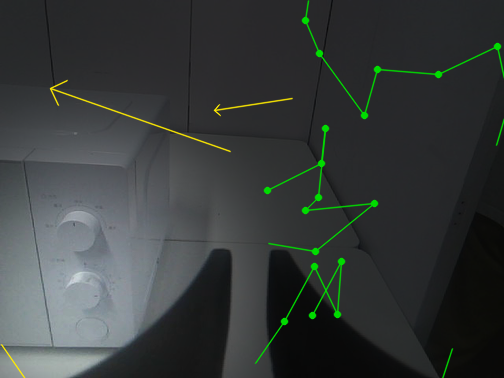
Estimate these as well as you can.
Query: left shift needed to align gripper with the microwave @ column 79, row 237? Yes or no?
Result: Yes
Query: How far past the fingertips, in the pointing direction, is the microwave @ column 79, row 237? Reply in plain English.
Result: The microwave @ column 79, row 237 is 236 millimeters ahead.
